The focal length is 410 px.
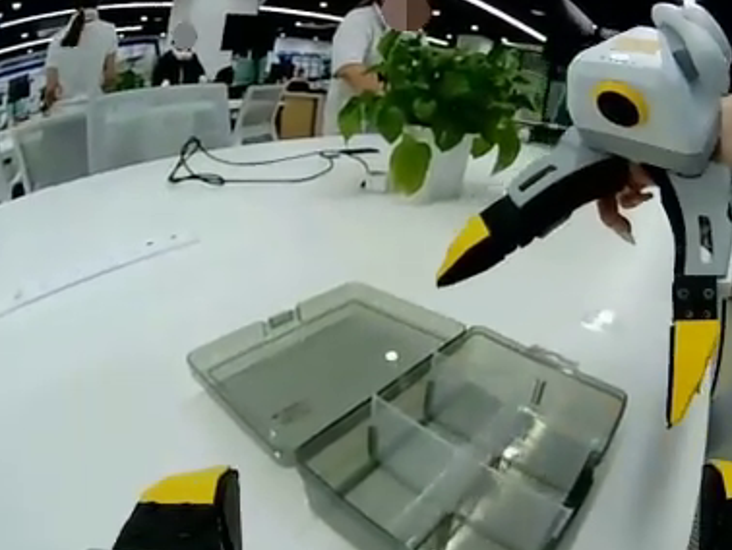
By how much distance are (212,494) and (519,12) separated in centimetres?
606.3

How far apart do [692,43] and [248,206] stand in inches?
23.94

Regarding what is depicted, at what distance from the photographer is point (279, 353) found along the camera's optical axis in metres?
0.272

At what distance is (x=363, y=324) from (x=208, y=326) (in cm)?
14.0

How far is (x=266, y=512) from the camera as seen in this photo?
187 mm

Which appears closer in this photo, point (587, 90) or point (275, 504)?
point (587, 90)

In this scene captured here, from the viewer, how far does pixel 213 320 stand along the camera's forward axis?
0.345m

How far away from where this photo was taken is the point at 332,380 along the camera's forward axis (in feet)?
0.811

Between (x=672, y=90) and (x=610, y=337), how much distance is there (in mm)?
287

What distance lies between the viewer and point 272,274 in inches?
16.84

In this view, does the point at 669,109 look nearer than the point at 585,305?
Yes

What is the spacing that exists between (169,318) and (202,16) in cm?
580.7

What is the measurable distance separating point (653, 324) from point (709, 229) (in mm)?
283

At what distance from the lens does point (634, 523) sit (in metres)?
0.165

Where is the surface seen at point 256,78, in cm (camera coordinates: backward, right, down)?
(-360.3, -116.6, -189.1)

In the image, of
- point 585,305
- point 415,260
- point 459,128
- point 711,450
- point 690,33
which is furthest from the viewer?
point 459,128

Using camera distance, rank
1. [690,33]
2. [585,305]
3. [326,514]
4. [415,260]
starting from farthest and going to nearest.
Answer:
[415,260] → [585,305] → [326,514] → [690,33]

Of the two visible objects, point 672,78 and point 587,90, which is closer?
point 672,78

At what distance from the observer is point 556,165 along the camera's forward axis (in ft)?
0.681

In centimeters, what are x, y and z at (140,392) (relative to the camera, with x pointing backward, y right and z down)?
(-25.7, -17.0, 8.0)

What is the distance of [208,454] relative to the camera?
219 millimetres

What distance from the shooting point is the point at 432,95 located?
0.618m

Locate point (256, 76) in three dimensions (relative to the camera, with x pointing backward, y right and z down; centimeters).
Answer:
(-360.1, -117.0, -191.3)
